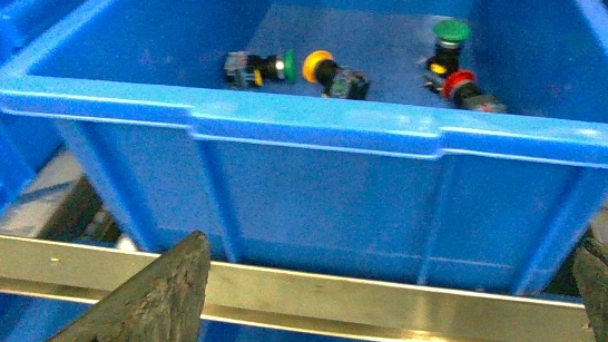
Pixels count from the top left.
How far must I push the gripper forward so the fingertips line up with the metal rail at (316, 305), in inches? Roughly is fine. approx. 6 inches
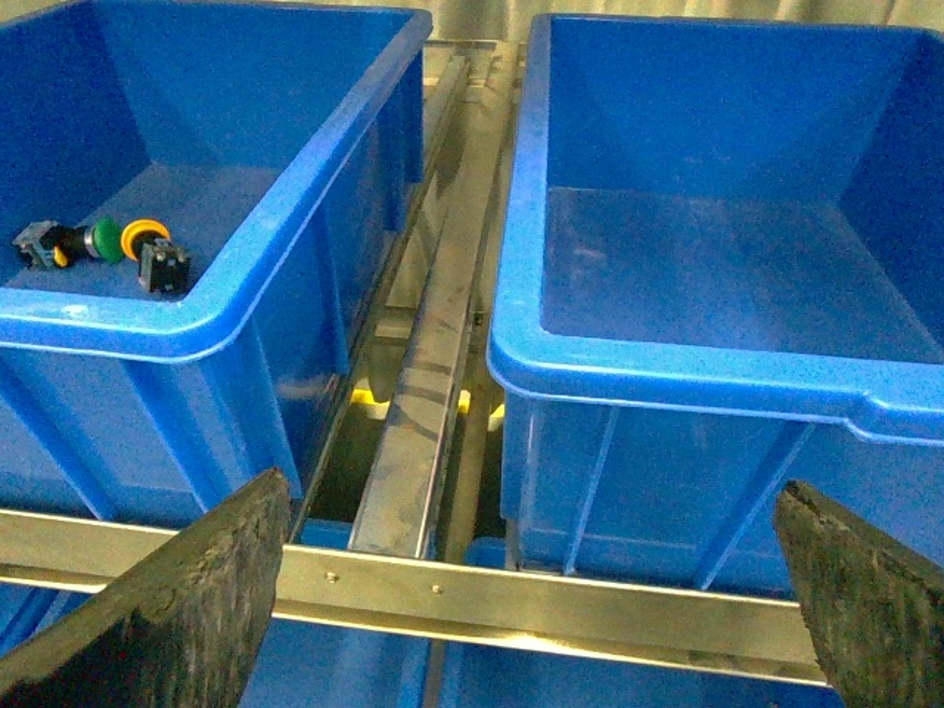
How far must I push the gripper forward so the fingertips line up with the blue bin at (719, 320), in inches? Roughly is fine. approx. 14 inches
